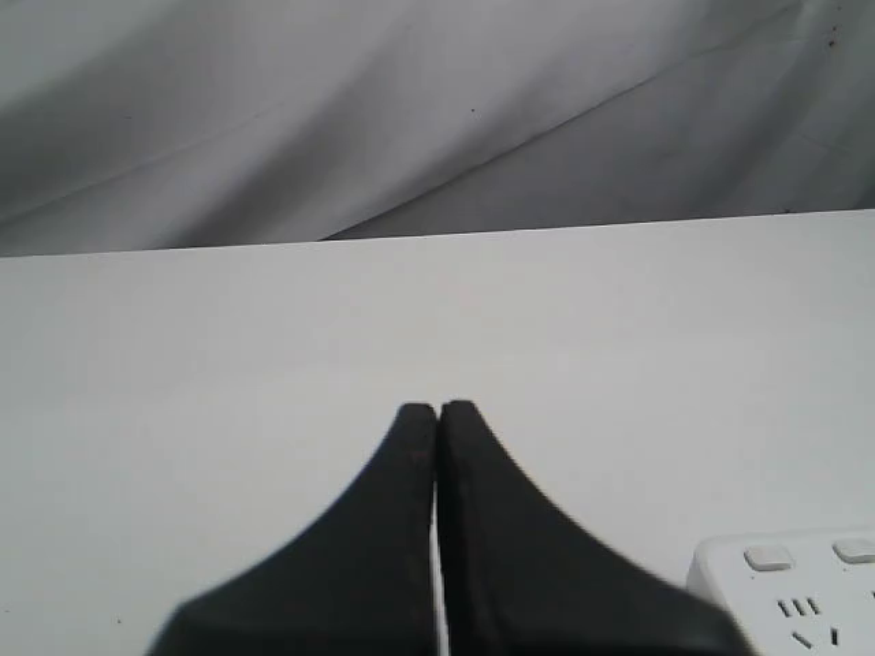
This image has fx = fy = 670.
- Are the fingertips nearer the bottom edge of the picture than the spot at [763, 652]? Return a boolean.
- false
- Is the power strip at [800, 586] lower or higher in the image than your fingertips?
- lower
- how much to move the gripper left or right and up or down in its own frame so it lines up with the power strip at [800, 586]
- right 150 mm, then down 140 mm
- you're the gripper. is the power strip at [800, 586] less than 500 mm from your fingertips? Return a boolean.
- true
